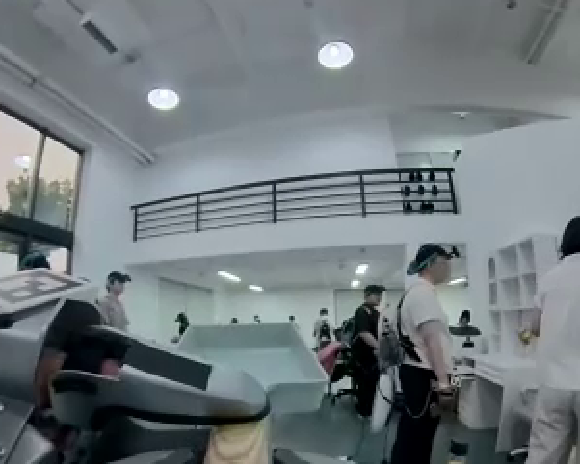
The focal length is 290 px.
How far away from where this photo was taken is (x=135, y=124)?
5862 mm

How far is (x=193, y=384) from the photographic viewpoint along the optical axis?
0.390 ft

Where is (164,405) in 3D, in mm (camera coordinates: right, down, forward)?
(-57, 79, 110)

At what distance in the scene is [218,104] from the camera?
18.803 feet

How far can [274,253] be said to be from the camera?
4983 millimetres

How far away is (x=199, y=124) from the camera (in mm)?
5978

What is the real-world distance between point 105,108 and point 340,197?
4840mm

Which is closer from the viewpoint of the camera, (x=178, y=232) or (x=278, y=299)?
(x=178, y=232)

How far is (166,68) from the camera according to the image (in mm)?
4991

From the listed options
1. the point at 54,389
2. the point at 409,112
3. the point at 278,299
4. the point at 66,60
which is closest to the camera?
the point at 54,389

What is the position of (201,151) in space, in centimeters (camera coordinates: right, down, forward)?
(-175.2, -171.6, 593.2)

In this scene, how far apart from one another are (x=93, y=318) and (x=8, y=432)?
7.5 cm

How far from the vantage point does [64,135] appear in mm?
4520

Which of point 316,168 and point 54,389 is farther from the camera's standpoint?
point 316,168

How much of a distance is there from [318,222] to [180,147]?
3428 mm

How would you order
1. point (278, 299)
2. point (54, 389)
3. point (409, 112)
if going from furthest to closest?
point (278, 299) → point (409, 112) → point (54, 389)

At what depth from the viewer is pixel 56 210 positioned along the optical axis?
14.400 feet

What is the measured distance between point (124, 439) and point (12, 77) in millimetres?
5833

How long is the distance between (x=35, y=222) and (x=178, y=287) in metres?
3.460

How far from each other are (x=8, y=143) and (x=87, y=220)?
192.5 centimetres

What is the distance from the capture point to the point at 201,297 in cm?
673.0

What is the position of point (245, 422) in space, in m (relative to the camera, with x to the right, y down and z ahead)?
(-0.019, 0.093, 0.122)

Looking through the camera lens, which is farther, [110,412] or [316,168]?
[316,168]
